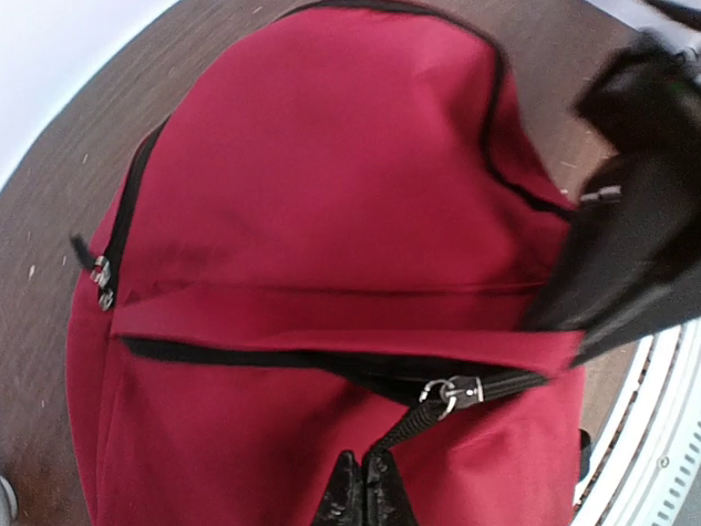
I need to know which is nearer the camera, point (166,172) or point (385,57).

Going with point (385,57).

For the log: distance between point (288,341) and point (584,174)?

Roughly 31.0 centimetres in a straight line.

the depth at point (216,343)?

It's about 14.2 centimetres away.

